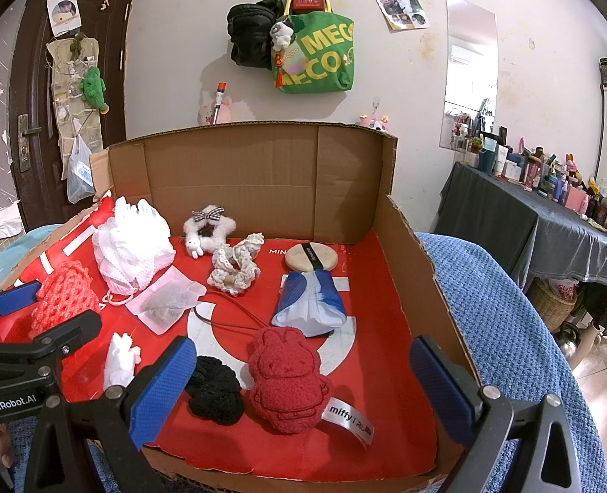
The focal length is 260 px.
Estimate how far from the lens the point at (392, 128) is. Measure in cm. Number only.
106.0

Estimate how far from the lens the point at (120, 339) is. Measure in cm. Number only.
13.2

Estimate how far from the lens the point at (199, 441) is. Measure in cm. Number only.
10.5

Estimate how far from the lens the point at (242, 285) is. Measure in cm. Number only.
21.4

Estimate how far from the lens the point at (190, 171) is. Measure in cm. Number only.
27.4

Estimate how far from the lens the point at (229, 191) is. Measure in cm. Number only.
28.4

